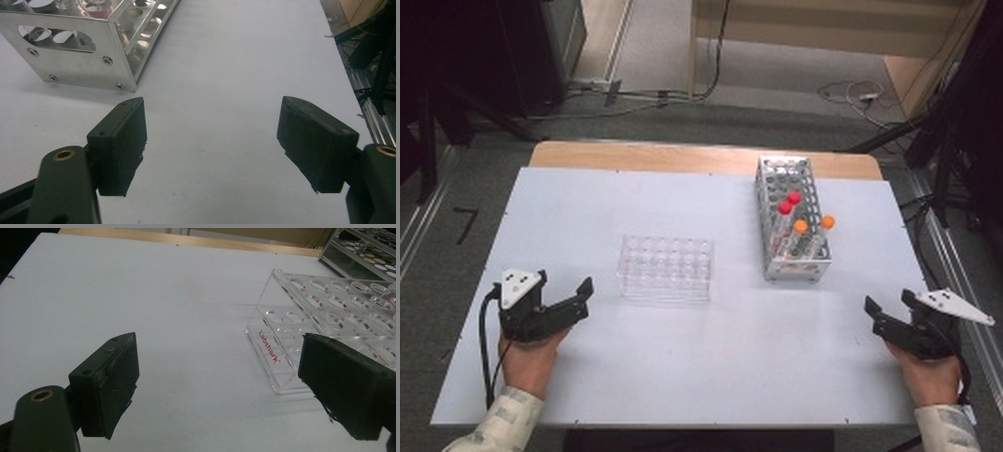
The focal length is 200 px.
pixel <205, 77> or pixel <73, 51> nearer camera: Pixel <73, 51>
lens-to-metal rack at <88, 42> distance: 161 millimeters
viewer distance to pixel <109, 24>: 140 millimeters
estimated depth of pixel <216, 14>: 284 millimeters
